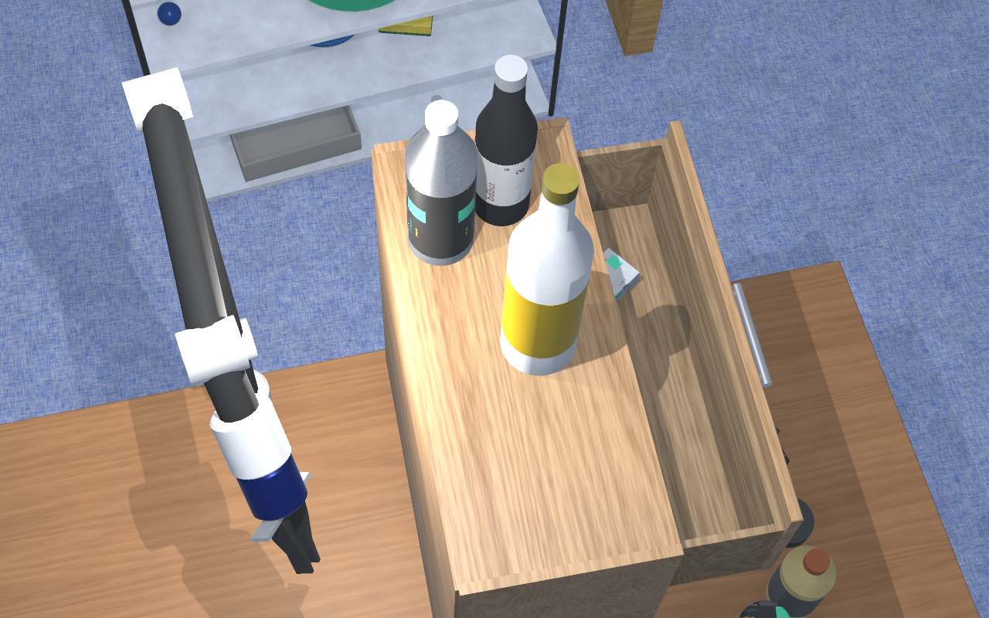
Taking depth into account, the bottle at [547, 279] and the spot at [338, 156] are 6.1 feet apart.
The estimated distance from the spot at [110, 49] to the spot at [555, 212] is 7.3 feet.
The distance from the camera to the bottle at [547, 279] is 4.2 feet.
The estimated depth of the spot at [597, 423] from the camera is 4.6 feet.
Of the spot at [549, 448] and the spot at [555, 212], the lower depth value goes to the spot at [555, 212].
